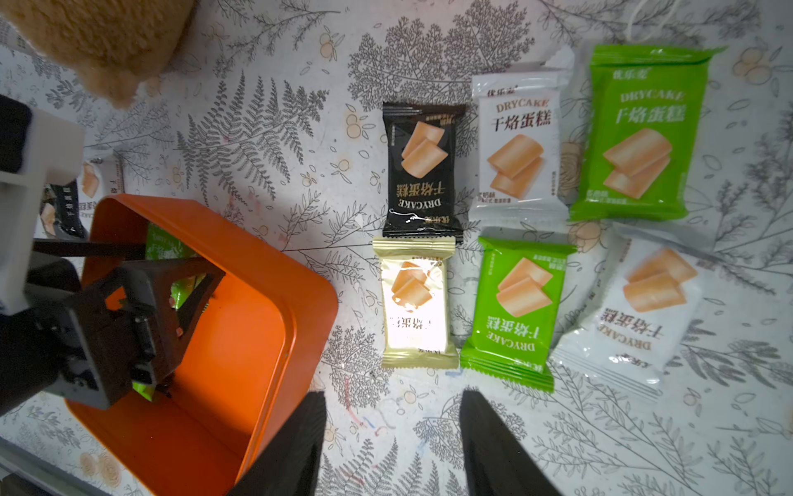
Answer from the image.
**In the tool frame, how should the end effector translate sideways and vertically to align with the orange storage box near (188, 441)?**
Left: 18.5 centimetres, then down: 16.8 centimetres

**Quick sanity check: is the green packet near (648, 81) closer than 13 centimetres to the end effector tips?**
No

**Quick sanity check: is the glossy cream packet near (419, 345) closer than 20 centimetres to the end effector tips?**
Yes

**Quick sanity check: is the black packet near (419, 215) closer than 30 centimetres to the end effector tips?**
Yes

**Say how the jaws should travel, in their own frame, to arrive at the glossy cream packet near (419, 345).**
Right: 1.7 centimetres, then down: 4.9 centimetres, then forward: 7.6 centimetres

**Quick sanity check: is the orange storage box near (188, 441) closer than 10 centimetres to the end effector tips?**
No

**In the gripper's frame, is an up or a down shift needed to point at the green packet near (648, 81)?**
Up

